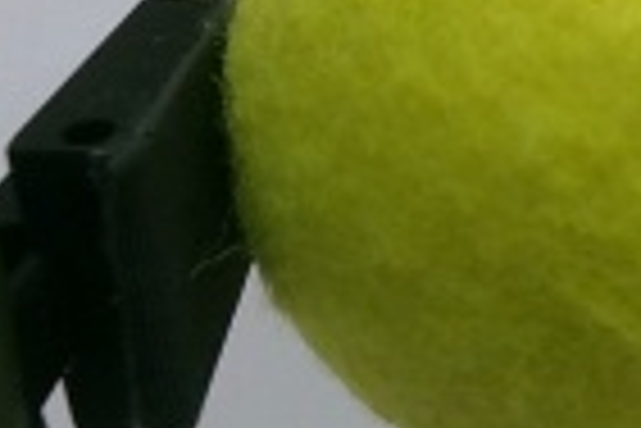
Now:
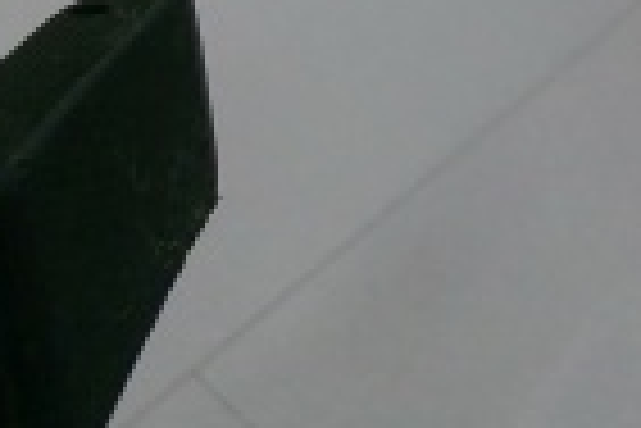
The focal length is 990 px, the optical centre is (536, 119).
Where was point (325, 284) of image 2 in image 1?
out of view
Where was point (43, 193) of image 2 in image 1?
on the gripper
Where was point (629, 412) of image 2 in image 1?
out of view
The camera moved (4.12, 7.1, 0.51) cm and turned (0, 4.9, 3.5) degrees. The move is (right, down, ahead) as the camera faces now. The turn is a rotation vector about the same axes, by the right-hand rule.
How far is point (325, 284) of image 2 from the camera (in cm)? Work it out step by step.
Match in image 1: out of view, so can't triangulate
Depth: about 21.9 cm
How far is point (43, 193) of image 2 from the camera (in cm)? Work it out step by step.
Match in image 1: it moves with the camera, so can't triangulate
Depth: about 7.1 cm
